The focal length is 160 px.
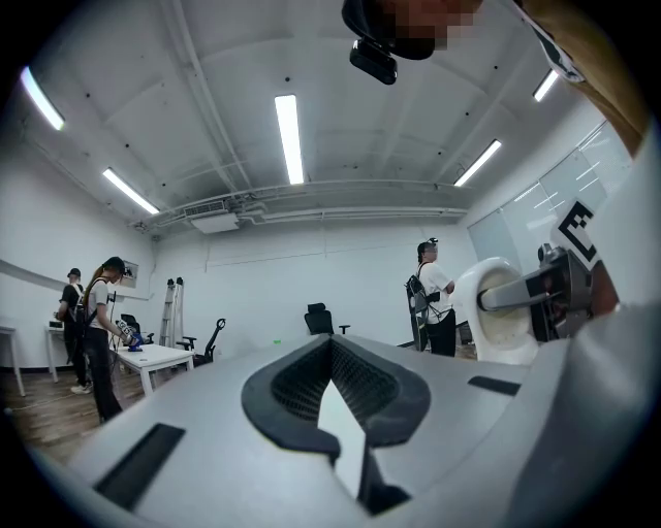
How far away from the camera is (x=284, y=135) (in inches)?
53.54

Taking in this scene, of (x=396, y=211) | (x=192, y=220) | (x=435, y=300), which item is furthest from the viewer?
(x=396, y=211)

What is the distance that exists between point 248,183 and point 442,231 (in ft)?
15.459

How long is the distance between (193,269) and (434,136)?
576.9 cm

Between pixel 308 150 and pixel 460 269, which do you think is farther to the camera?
pixel 460 269

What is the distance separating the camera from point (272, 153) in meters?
2.216

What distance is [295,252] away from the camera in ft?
10.191

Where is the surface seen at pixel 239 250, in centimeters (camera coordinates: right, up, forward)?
(-188.8, 23.4, 300.9)

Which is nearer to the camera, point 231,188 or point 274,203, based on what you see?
point 231,188

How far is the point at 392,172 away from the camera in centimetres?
322.5

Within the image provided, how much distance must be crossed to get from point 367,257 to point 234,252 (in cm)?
279.8

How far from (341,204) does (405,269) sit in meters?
2.011

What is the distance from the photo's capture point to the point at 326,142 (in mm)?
2357

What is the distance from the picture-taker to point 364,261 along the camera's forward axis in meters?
3.170

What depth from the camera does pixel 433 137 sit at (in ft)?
7.428

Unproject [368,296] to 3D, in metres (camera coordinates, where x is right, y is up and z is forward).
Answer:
(0.784, -0.703, 2.969)

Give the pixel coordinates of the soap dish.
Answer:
(497, 323)

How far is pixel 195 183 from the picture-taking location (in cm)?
219.0
